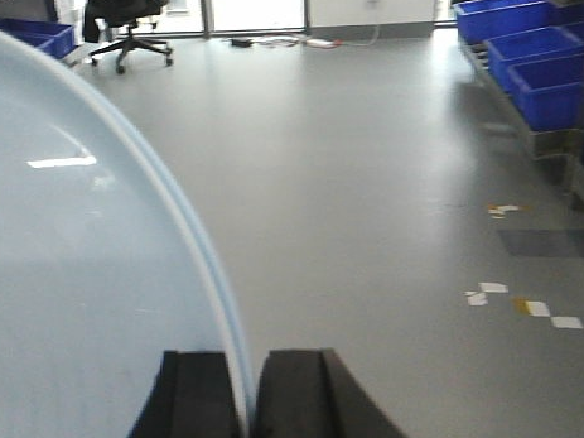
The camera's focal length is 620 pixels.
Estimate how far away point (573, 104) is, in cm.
221.7
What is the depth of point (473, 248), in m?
2.003
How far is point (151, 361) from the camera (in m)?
0.148
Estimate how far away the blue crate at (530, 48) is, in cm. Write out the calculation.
Physical size ~ 37.9 cm
Edge pixels: (489, 70), (567, 30)
Size in the image = sqrt((567 - 489)**2 + (70 - 30)**2) = 88 px
Depth = focal length * physical size / size in the image = 620 * 37.9 / 88 = 267.0 cm
